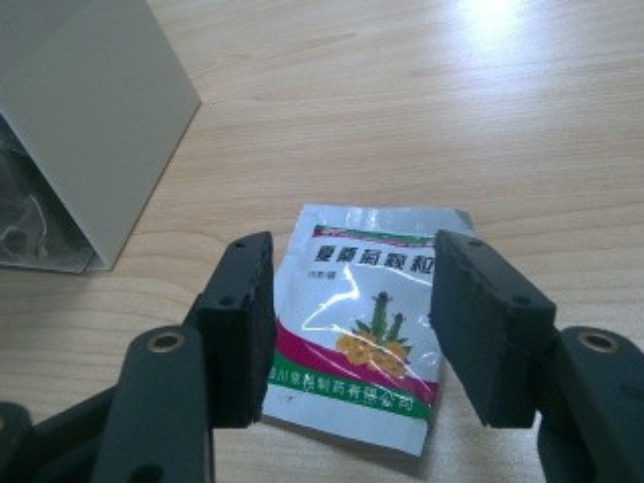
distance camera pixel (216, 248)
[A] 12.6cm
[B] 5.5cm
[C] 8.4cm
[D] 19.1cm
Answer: D
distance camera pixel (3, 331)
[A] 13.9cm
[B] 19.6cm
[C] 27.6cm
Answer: B
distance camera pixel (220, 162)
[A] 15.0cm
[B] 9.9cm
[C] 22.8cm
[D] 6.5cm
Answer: C
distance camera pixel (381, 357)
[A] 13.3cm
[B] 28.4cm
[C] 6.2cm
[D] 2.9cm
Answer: A
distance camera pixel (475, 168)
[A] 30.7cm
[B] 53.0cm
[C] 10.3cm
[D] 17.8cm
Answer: D
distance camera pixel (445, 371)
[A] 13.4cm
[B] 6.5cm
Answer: A
